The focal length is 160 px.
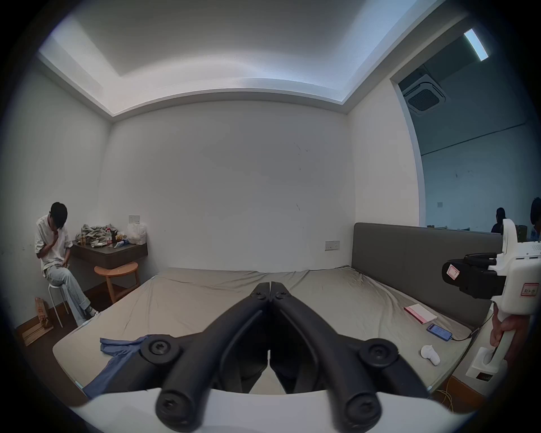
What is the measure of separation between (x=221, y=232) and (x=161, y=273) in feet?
2.35

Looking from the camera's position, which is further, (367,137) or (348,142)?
(348,142)

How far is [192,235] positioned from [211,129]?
1.12 meters

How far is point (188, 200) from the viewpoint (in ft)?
4.74

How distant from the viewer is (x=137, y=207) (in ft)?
4.49

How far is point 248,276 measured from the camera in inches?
54.47

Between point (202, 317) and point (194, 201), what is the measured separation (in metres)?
1.07

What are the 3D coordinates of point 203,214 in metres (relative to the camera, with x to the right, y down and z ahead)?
(-0.649, -0.024, 1.461)

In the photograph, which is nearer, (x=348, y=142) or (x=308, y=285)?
(x=308, y=285)

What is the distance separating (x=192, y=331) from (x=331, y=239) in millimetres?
1474

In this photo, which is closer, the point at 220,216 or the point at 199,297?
the point at 199,297

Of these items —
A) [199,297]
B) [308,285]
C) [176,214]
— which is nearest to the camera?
[199,297]

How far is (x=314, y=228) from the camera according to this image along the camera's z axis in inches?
62.38

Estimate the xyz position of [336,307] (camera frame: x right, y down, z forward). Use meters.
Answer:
(0.414, 0.567, 0.852)

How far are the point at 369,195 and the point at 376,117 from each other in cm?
80.2

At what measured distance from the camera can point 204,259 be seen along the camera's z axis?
1.46 m

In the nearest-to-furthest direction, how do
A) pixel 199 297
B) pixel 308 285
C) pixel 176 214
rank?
pixel 199 297 < pixel 308 285 < pixel 176 214

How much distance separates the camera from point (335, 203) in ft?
5.29

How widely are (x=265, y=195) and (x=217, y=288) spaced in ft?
3.05

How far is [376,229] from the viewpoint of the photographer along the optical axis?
1230 mm

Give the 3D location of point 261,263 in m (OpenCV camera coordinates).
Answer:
(-0.088, 0.452, 1.523)

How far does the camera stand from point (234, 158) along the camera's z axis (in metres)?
1.49

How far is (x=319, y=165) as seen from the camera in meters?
1.59
